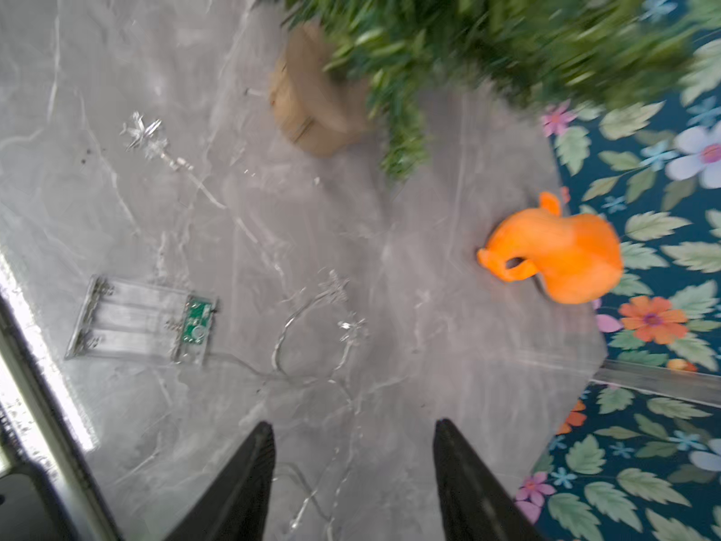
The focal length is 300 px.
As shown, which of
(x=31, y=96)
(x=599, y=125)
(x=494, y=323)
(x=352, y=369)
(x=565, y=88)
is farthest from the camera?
(x=599, y=125)

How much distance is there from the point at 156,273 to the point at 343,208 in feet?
0.57

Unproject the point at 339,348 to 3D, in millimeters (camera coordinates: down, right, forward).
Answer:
(70, -20, 293)

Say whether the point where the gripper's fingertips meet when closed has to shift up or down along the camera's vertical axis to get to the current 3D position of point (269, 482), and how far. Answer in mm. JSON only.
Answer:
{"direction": "down", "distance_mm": 19}

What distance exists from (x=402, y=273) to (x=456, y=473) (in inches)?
10.63

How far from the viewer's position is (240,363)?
0.800ft

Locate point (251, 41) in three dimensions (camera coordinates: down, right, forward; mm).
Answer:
(-194, -99, 265)

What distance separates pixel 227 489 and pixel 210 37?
0.31 m

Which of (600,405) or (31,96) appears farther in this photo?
(600,405)

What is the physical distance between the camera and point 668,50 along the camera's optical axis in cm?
13.5

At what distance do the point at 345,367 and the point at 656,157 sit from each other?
0.54 meters

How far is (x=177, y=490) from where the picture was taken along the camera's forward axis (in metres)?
0.21

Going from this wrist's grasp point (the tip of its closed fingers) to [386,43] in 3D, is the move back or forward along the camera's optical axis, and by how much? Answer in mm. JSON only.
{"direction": "forward", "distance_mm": 59}

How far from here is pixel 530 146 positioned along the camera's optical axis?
1.649 ft

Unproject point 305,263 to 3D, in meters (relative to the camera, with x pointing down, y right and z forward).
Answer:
(-0.006, -0.051, 0.279)

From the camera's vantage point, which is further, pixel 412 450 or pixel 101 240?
pixel 412 450

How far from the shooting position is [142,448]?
0.675ft

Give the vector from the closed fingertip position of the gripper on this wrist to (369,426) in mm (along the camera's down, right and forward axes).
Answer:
(95, 13, 208)

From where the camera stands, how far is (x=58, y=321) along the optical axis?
186 millimetres

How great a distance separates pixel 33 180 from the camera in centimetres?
18.3

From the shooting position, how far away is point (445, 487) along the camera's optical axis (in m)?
0.08

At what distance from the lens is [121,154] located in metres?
0.21

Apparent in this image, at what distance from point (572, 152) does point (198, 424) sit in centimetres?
65.5

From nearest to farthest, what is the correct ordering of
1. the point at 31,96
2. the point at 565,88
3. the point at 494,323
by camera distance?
the point at 565,88 → the point at 31,96 → the point at 494,323

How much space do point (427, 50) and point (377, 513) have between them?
0.36 m

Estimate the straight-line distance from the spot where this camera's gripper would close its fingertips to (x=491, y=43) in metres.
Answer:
0.18
